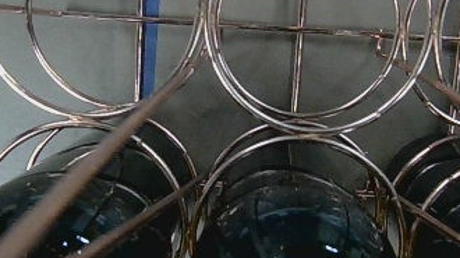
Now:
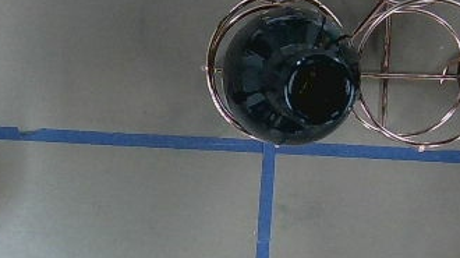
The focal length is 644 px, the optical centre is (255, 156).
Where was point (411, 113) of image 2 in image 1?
hidden
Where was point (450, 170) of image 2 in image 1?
out of view
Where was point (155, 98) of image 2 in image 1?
out of view
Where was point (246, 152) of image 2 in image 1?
out of view
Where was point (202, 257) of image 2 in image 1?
out of view
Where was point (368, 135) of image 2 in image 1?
out of view
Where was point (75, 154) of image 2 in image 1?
out of view
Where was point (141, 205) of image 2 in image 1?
out of view
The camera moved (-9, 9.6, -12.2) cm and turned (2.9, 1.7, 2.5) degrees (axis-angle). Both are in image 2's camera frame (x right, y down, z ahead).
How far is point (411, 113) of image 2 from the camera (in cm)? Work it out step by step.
Match in image 1: hidden, so can't triangulate
Depth ≈ 49.0 cm
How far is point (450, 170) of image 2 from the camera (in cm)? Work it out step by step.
Match in image 1: out of view, so can't triangulate
Depth ≈ 49.7 cm
